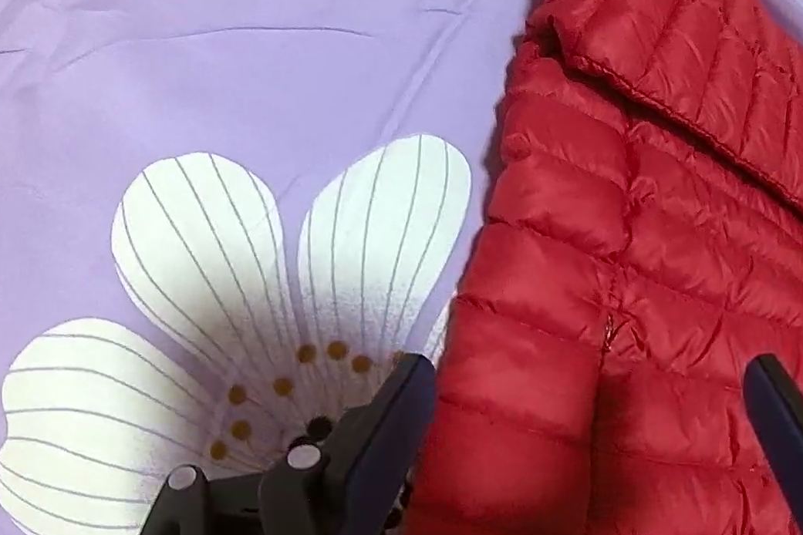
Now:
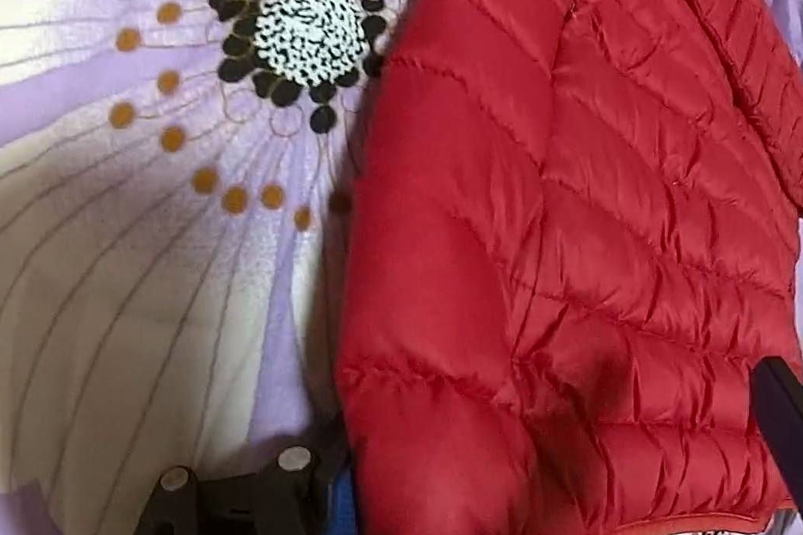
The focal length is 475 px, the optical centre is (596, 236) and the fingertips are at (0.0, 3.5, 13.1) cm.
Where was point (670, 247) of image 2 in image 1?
out of view
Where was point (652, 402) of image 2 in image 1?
out of view
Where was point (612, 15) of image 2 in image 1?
[661, 310]
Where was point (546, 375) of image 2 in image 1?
out of view
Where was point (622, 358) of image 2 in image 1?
out of view
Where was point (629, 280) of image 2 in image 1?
out of view
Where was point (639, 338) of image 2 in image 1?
out of view
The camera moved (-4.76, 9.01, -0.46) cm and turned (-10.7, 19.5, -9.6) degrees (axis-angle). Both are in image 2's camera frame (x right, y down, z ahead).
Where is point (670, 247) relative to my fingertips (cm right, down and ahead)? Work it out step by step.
Match in image 1: out of view, so can't triangulate
Estimated depth ≈ 18.8 cm
Right of the camera = (x - centre x) × depth / focal length = (670 - 596) × 18.8 / 475 = 2.9 cm
Down from the camera = (y - centre y) × depth / focal length = (247 - 236) × 18.8 / 475 = 0.4 cm
From the fingertips = (right, down, depth) - fingertips = (2.9, 0.4, 18.8) - (0.0, 3.5, 13.1) = (2.9, -3.1, 5.7) cm
Between the fingers? no
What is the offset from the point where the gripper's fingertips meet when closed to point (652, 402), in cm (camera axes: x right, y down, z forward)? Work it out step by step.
Match in image 1: out of view, so can't triangulate
Estimated depth ≈ 14.6 cm
Right of the camera ≈ 1.8 cm
Down from the camera ≈ 5.4 cm
From the fingertips = (right, down, depth) - fingertips = (1.8, 5.4, 14.6) - (0.0, 3.5, 13.1) = (1.8, 1.9, 1.5) cm
Between the fingers? no
